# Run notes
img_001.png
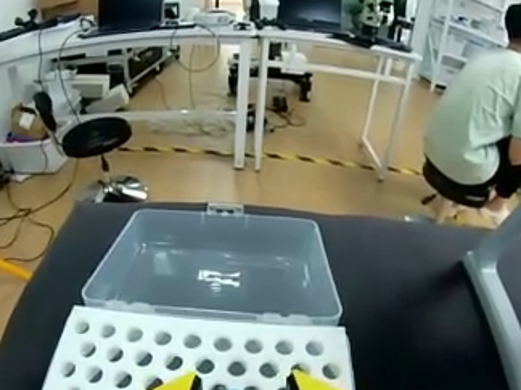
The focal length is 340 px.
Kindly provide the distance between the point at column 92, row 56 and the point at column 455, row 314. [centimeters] About 301 cm
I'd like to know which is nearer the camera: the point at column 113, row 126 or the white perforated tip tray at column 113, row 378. The white perforated tip tray at column 113, row 378
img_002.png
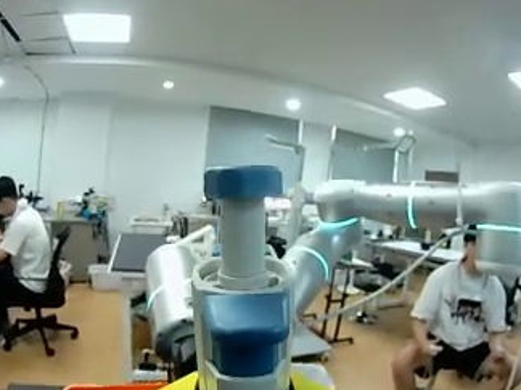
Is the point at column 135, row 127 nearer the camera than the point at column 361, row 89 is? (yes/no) No
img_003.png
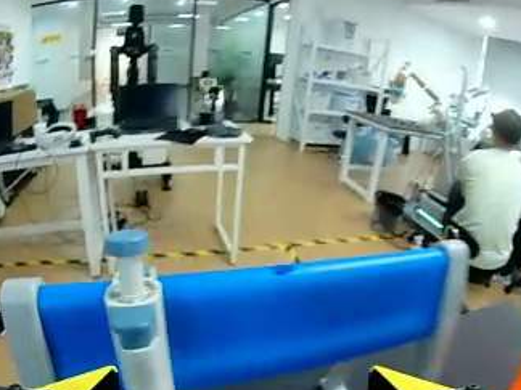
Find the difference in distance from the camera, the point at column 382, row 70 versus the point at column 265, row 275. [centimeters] About 442 cm
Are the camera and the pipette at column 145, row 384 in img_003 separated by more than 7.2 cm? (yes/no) Yes
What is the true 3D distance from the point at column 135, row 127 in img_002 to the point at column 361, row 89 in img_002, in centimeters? About 333 cm
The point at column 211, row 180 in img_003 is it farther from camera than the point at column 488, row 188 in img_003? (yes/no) Yes
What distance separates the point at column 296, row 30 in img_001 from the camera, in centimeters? About 152 cm
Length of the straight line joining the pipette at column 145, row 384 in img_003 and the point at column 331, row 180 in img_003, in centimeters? About 355 cm
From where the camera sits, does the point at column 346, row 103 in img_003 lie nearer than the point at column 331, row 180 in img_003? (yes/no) No
